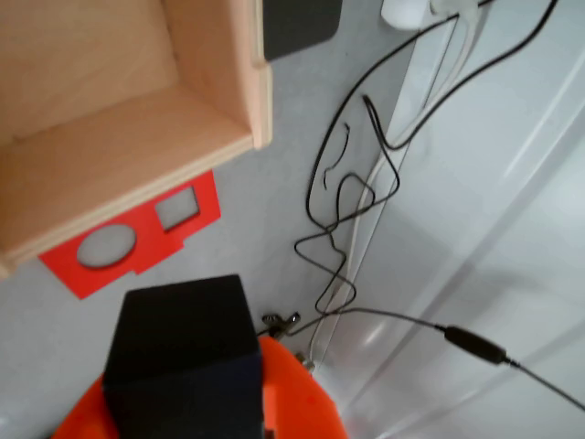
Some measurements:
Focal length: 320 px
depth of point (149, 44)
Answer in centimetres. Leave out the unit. 22.0
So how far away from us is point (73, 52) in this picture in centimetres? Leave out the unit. 19.5
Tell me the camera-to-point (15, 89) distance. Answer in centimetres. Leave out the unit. 18.5
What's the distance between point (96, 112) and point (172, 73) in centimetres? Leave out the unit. 6.1
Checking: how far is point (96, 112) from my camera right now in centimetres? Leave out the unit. 22.2
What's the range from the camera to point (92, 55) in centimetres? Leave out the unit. 20.2
